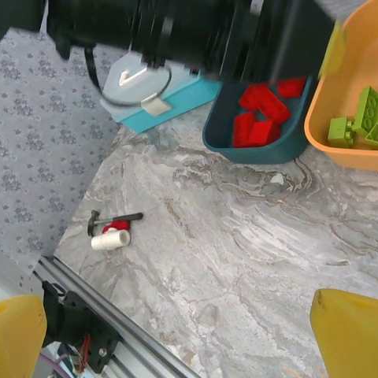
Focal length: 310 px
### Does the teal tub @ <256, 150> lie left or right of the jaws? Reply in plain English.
Hmm, right.

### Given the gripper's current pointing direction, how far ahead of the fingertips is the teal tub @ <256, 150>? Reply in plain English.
About 33.0 cm along the axis.

